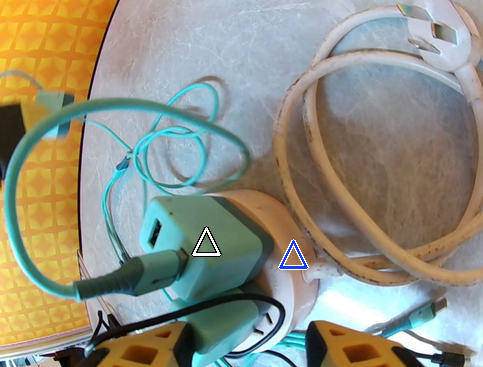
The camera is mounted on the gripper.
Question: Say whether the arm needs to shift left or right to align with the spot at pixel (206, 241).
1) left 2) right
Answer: 1

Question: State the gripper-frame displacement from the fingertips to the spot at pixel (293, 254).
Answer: right 0.018 meters / up 0.006 meters / forward 0.036 meters

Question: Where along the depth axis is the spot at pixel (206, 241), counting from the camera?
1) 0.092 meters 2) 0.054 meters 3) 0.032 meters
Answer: 1

